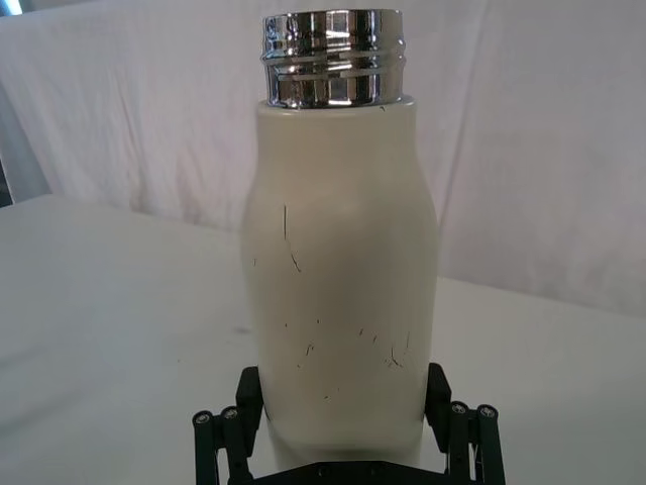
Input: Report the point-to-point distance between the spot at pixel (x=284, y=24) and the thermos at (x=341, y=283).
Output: 69 mm.
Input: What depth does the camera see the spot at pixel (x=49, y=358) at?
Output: 338 mm.
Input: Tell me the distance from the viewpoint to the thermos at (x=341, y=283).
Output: 114 mm.
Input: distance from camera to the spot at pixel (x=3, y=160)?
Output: 844 mm.
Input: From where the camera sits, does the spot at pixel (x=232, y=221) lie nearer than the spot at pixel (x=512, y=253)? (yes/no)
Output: No.
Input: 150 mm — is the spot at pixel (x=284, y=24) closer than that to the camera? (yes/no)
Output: Yes.
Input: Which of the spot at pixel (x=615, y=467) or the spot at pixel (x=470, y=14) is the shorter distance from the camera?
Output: The spot at pixel (x=615, y=467).
